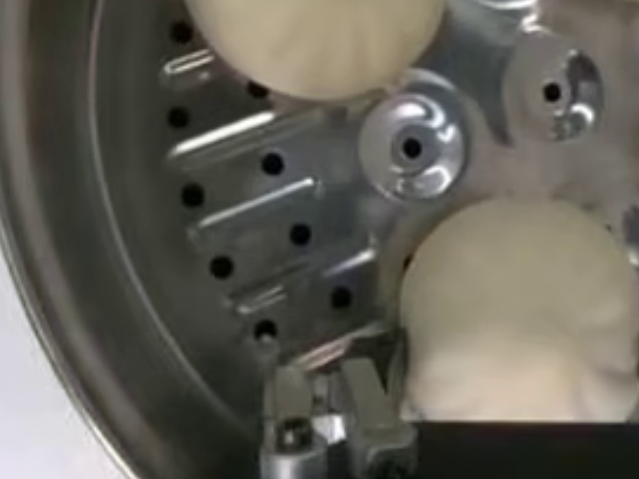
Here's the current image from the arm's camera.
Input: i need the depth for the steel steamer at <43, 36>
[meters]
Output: 0.187 meters
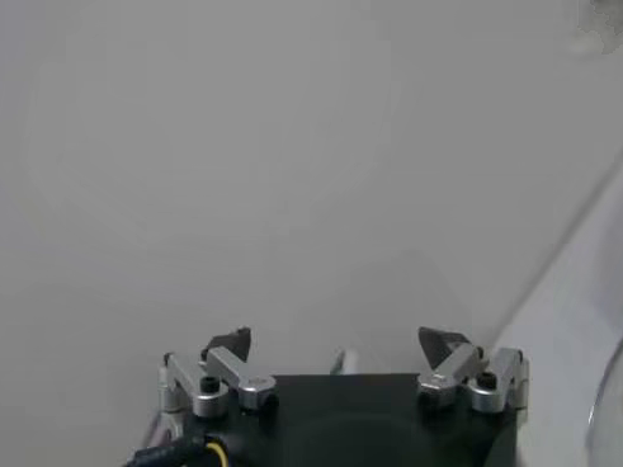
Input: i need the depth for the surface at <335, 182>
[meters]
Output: 0.692 meters
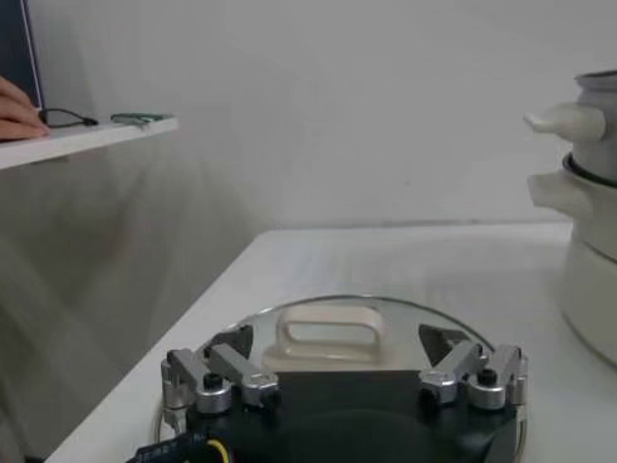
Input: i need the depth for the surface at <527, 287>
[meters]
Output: 0.453 meters
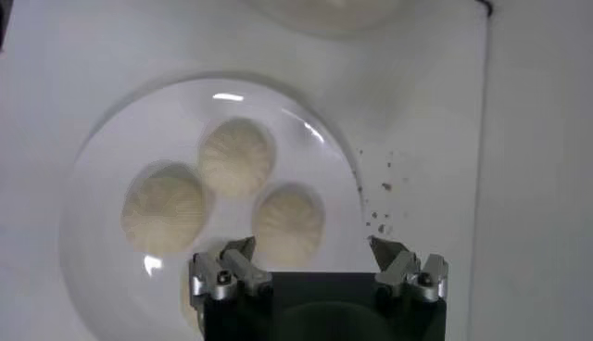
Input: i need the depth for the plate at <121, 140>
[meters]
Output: 0.307 meters
